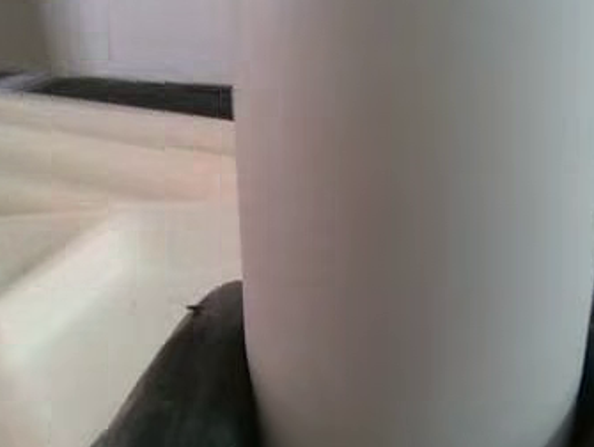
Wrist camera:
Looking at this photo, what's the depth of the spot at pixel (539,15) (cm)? 5.5 cm.
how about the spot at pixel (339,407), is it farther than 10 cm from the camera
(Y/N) N.
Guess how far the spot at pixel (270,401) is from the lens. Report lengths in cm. 6.7 cm.
